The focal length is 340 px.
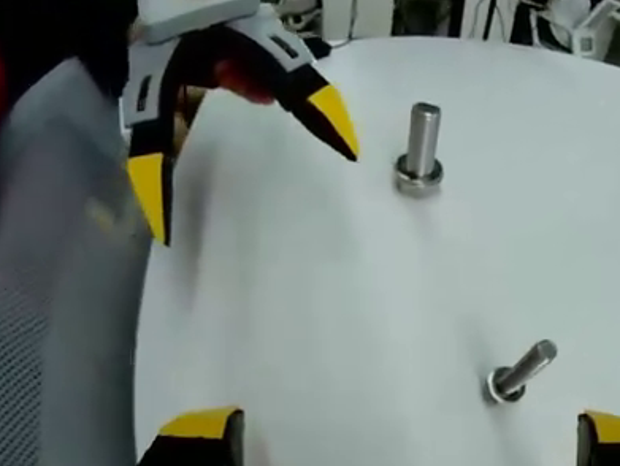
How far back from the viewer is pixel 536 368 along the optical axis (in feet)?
0.323

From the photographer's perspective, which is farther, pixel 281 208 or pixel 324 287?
pixel 281 208

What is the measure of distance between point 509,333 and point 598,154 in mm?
257

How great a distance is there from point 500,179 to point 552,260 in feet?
0.277

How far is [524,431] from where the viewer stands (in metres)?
0.119

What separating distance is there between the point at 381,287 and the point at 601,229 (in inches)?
7.36

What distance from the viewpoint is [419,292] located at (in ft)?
0.603

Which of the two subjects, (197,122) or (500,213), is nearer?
(500,213)

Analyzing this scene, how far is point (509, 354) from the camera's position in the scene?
0.149 metres

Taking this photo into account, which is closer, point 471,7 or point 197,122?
point 197,122

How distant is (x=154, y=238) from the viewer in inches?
9.94

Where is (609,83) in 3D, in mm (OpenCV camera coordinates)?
(522, -312, 394)

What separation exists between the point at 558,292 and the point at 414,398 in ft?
0.381

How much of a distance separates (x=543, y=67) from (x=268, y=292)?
1.800 ft

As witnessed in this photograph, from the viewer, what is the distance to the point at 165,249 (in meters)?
0.241

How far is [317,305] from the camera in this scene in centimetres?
19.0

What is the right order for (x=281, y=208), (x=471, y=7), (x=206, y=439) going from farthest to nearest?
1. (x=471, y=7)
2. (x=281, y=208)
3. (x=206, y=439)

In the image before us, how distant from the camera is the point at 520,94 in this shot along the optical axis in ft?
1.114

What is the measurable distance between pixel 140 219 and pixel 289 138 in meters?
0.154

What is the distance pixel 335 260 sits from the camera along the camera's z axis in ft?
0.685

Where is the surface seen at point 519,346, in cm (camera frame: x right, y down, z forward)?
(11.2, 6.2, 15.0)

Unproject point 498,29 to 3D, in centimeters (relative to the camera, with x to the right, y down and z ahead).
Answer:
(111.8, -141.3, 167.8)

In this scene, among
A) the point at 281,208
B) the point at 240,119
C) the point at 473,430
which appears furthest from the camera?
the point at 240,119
